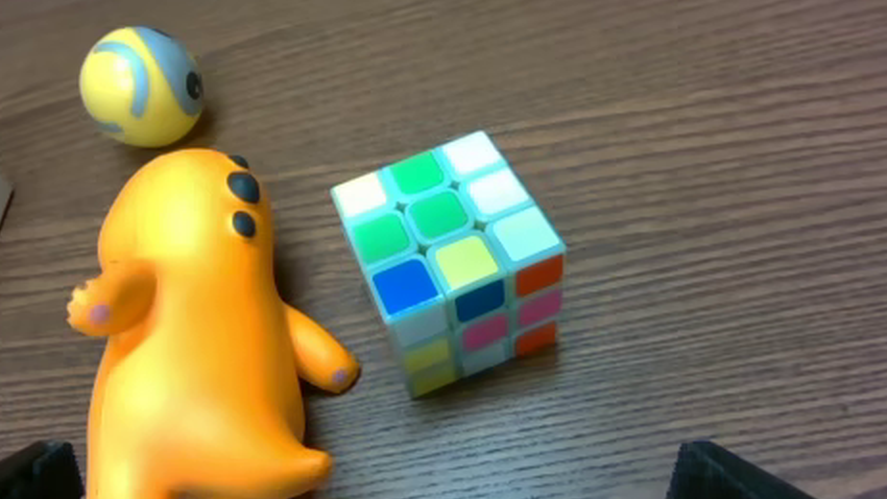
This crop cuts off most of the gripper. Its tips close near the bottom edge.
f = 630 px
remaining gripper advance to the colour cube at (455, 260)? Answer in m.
0.090 m
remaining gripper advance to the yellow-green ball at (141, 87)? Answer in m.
0.215 m
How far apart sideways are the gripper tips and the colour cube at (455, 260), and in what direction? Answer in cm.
right 2.6 cm
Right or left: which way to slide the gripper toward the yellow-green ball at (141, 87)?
left
